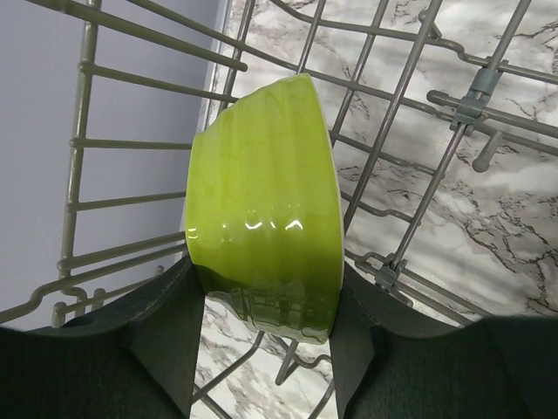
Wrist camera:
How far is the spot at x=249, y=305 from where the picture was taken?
122 millimeters
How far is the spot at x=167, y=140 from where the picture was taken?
326 millimeters
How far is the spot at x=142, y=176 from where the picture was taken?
319 millimeters
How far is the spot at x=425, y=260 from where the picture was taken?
226 millimeters
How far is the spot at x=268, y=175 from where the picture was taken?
108 millimeters
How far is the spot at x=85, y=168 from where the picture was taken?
271 millimeters
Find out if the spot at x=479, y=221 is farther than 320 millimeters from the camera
No
